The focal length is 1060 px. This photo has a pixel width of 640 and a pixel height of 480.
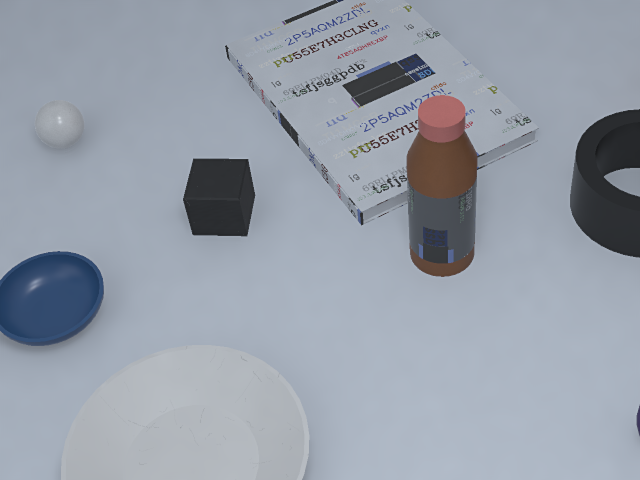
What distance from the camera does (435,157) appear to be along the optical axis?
681 millimetres

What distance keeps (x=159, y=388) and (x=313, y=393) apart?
4.03 inches

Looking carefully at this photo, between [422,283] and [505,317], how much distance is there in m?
0.064

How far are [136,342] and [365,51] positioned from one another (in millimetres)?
329

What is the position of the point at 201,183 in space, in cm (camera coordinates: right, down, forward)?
(-8.7, -4.2, 78.4)

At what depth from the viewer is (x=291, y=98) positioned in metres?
0.878

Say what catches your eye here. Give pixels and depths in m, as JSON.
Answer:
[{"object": "bowl", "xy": [49, 298], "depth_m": 0.776}, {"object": "bottle", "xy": [442, 189], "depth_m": 0.693}]

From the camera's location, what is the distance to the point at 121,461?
681 millimetres

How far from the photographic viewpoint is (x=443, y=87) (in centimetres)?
87.0

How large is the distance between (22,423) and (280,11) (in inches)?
18.00

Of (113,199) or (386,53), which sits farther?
(386,53)

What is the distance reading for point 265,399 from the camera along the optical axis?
0.690 metres

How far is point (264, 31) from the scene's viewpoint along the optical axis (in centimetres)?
93.9

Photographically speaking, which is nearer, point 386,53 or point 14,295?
point 14,295

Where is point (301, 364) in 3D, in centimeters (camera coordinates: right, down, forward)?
(-1.3, 8.5, 72.3)

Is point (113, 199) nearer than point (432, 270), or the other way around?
point (432, 270)

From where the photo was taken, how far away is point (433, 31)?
918 millimetres

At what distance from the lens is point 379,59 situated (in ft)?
2.954
